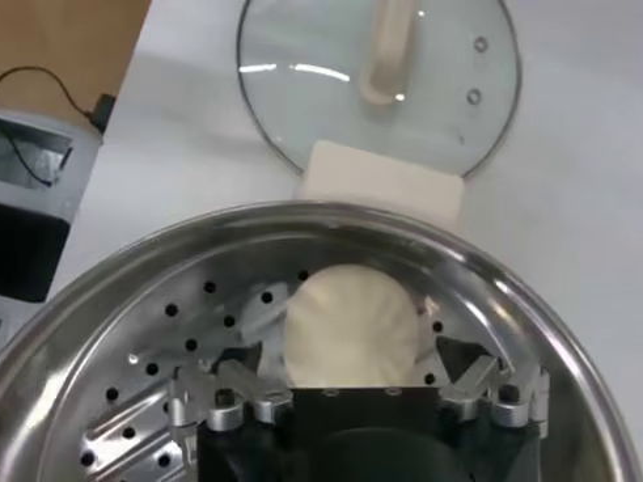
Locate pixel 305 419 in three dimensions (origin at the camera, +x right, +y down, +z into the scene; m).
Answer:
(-0.005, 0.061, 0.145)

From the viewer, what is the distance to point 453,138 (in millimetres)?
419

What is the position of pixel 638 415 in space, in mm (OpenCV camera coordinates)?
(310, 171, 406)

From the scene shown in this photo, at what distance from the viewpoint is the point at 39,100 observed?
114.9 centimetres

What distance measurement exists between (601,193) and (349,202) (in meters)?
0.350

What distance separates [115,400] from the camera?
237 millimetres

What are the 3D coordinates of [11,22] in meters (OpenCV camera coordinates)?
(-0.825, -0.579, 1.168)

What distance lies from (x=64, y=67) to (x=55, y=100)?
0.093m

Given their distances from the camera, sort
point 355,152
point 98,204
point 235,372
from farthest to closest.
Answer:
point 98,204 > point 355,152 > point 235,372

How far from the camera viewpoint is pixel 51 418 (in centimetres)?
21.8

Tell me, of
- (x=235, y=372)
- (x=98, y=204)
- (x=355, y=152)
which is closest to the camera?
(x=235, y=372)

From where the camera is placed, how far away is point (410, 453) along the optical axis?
0.127 m

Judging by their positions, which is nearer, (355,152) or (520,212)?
(355,152)

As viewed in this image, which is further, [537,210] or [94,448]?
[537,210]

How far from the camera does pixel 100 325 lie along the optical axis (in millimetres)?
222

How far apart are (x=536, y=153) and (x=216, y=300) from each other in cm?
35.2

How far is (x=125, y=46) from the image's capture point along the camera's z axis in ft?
3.866

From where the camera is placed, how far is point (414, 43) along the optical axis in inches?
16.59

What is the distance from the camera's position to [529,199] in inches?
16.65

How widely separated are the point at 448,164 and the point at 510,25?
6.36 inches

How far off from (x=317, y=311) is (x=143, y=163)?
0.262 m

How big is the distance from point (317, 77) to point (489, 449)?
1.204 ft
